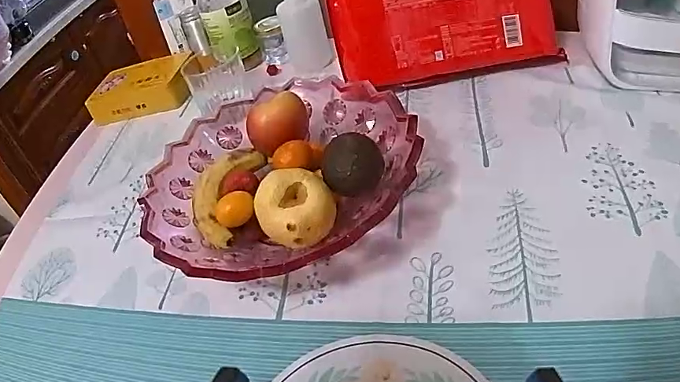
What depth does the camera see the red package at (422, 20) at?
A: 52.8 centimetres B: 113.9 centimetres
A
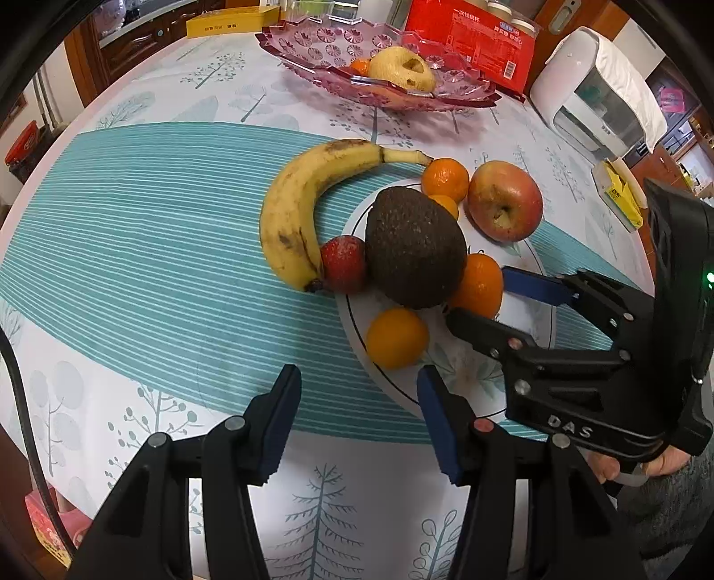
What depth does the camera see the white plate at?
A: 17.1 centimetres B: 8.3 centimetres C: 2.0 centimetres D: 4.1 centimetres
A
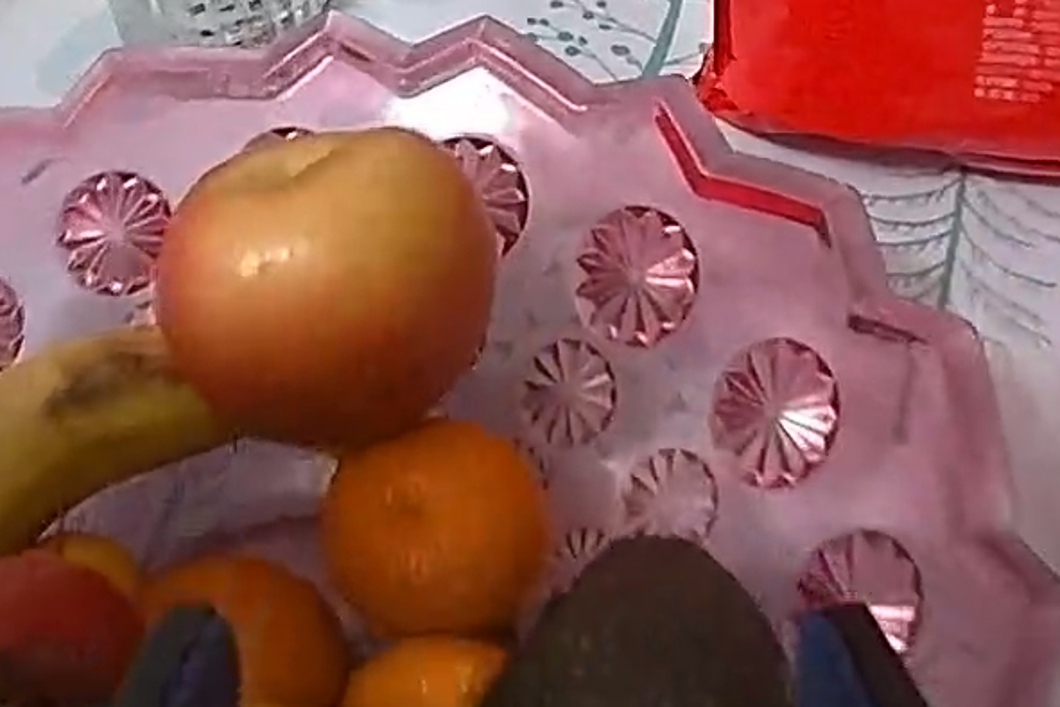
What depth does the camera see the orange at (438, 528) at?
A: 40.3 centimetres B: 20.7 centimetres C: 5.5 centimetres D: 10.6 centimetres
B
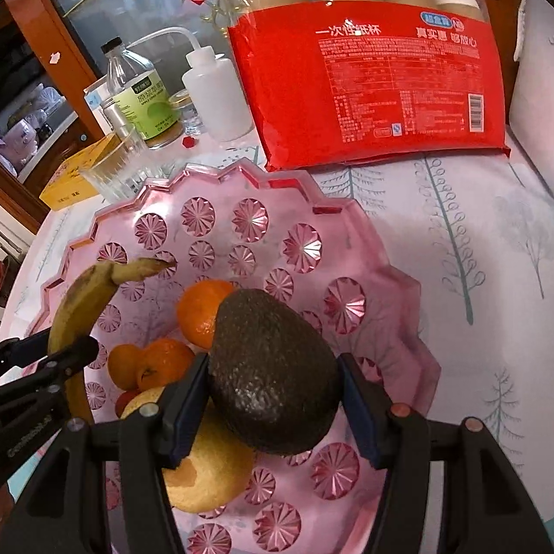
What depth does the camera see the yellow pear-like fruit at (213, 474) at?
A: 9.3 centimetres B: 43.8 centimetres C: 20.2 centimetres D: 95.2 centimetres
A
